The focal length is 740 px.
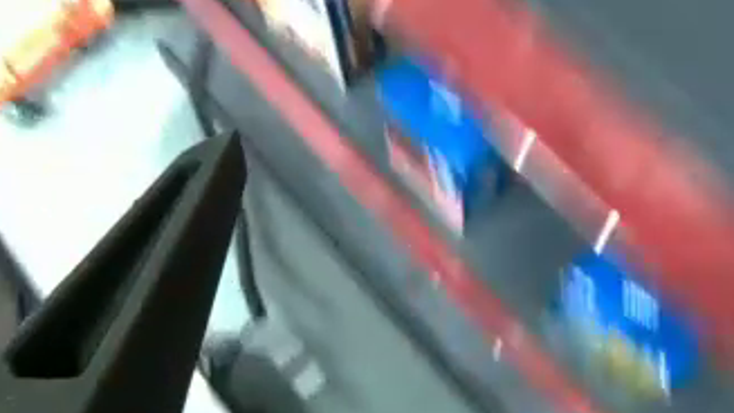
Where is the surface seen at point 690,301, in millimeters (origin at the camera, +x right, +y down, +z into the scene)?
(103, 31, 223)

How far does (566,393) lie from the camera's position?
55.3 cm

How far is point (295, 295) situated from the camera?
119.6 cm

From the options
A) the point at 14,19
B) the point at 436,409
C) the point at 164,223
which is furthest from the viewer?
the point at 14,19

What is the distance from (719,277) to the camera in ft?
0.69

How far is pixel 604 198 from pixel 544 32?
5.8 centimetres

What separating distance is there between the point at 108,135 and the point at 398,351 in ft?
2.12

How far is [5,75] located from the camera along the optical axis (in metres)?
1.38

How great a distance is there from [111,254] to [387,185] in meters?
0.53

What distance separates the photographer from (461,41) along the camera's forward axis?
250 millimetres

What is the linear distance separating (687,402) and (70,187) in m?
1.11

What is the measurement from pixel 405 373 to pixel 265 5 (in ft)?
2.17

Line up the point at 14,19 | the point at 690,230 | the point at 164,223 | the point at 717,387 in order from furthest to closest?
the point at 14,19 → the point at 717,387 → the point at 690,230 → the point at 164,223

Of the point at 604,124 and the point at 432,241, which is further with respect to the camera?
the point at 432,241

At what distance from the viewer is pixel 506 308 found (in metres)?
0.57

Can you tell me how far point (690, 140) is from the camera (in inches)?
8.44

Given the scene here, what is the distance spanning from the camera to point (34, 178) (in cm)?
136.1

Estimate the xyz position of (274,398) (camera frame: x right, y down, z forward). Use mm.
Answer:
(-134, 289, 1151)

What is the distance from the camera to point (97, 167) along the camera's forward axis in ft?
4.43

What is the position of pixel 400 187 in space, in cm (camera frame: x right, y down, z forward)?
(3.0, -1.6, 61.8)

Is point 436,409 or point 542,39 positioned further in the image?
point 436,409

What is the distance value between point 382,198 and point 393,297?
0.55 meters

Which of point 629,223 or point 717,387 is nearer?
point 629,223
